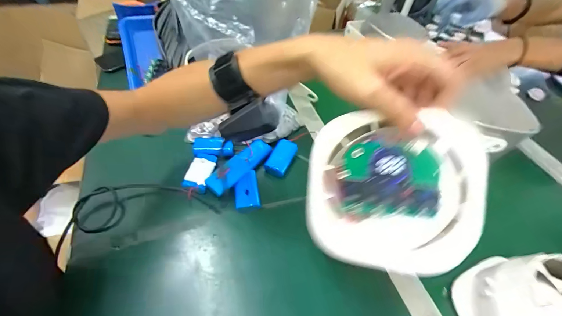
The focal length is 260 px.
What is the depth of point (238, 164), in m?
0.412
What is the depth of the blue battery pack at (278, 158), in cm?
45.9
